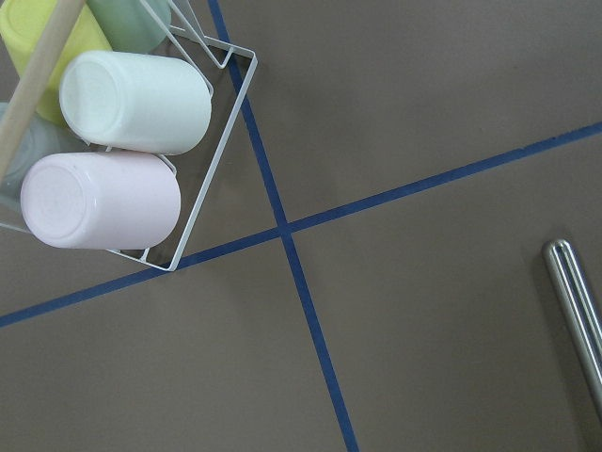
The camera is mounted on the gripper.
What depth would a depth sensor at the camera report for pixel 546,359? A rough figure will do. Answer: ~379 millimeters
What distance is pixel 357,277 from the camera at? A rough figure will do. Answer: ~401 millimeters
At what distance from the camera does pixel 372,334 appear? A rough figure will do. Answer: ~393 millimeters
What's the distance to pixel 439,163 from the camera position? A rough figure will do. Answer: ~410 millimeters
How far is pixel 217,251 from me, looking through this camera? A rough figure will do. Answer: ~415 millimeters
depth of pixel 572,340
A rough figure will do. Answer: ~376 millimeters
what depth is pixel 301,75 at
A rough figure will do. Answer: ~433 millimeters
